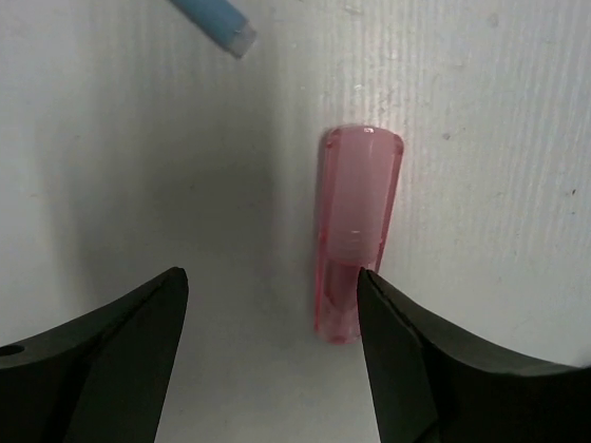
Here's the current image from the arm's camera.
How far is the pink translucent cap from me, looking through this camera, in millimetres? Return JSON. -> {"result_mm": 152}
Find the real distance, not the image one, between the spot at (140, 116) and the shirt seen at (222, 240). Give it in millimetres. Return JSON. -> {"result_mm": null}
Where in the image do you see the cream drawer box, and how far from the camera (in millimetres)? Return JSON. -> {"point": null, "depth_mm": null}
